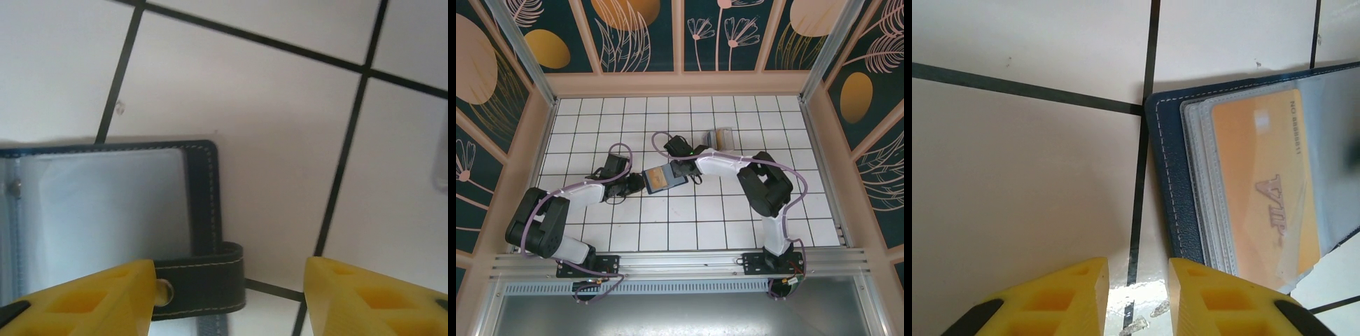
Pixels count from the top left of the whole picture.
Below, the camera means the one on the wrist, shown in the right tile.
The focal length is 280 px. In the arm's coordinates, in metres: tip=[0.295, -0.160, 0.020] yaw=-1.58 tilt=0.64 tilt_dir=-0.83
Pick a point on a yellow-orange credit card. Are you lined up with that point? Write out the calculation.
Yellow-orange credit card: at (1266, 181)
Going straight down, the gripper lands at: (1123, 259)
Error right in the picture ≈ 0.064 m
Error up in the picture ≈ 0.028 m
Picture right, in the arm's axes = (cos(yaw), sin(yaw)) = (cos(-1.58), sin(-1.58)) = (-0.009, -1.000)
Picture up, in the arm's axes = (-sin(yaw), cos(yaw)) = (1.000, -0.009)
Move = error right × picture right + error up × picture up = 0.064 × (-0.009, -1.000) + 0.028 × (1.000, -0.009) = (0.027, -0.064) m
Target = tip + move = (0.295, -0.160) + (0.027, -0.064) = (0.322, -0.224) m
Length of the move = √(0.027² + (-0.064)²) = 0.069 m
Lined up (within 0.02 m)? 0.069 ≥ 0.02, so no
